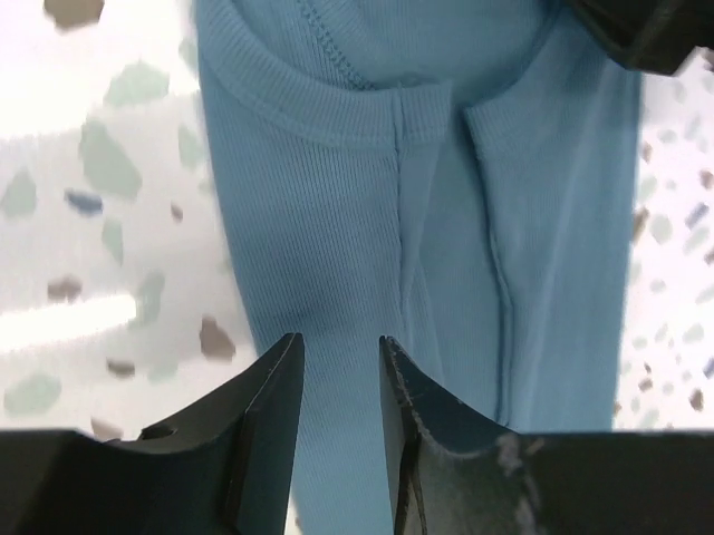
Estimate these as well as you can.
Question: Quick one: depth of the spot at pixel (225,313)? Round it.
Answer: About 0.17 m from the camera.

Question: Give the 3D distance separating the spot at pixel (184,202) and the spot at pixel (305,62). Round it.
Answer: Looks like 0.07 m.

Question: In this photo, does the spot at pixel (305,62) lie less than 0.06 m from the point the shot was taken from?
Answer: no

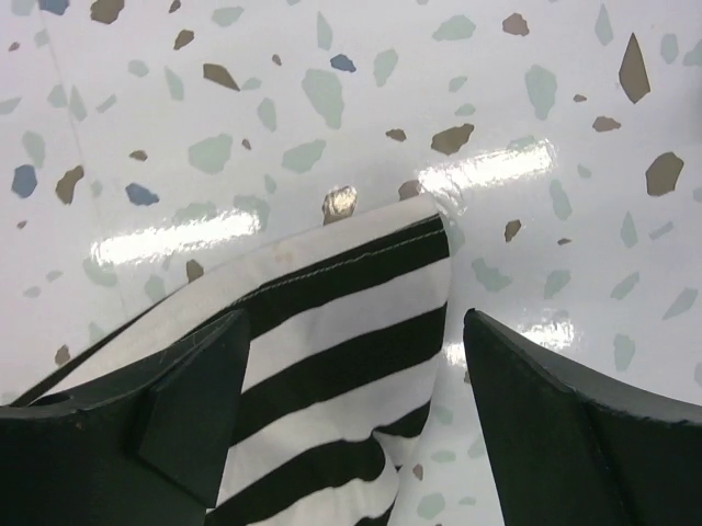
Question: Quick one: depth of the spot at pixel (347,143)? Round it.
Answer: About 0.19 m from the camera.

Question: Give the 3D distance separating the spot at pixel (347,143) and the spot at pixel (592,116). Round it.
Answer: Looks like 0.11 m.

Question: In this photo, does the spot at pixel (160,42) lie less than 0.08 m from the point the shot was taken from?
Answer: no

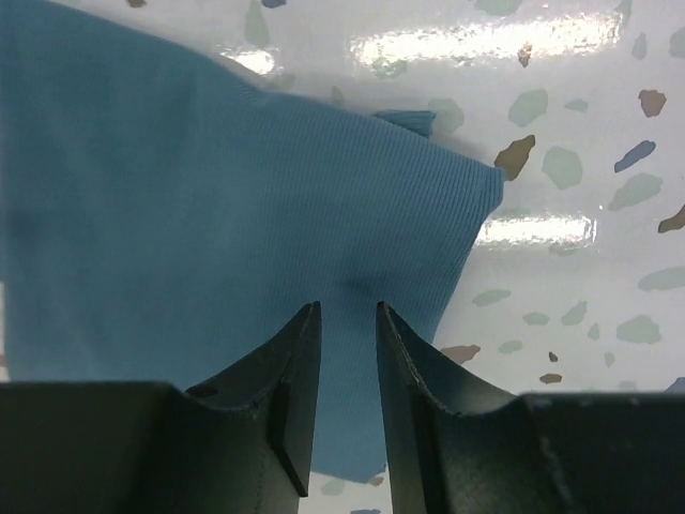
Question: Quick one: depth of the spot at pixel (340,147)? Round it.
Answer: About 0.15 m from the camera.

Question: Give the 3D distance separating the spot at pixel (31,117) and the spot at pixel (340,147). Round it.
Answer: Looks like 0.13 m.

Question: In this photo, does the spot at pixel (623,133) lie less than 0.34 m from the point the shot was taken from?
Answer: yes

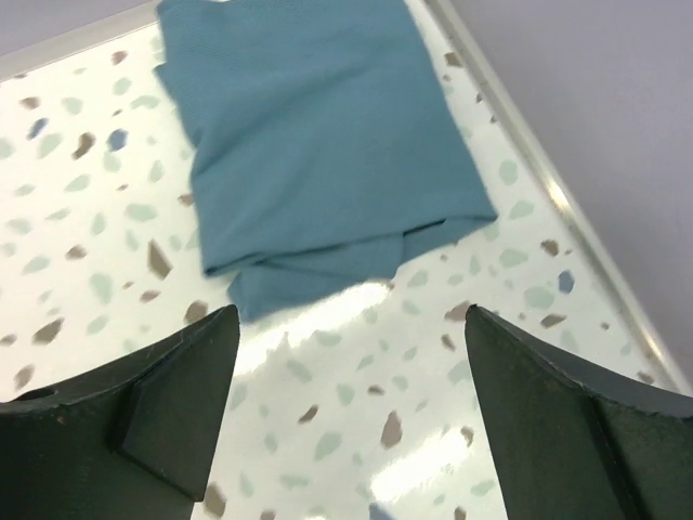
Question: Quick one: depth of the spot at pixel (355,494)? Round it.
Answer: About 0.26 m from the camera.

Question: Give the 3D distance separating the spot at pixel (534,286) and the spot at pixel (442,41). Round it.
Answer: Looks like 0.20 m.

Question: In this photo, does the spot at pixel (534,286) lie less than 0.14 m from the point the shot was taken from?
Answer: no

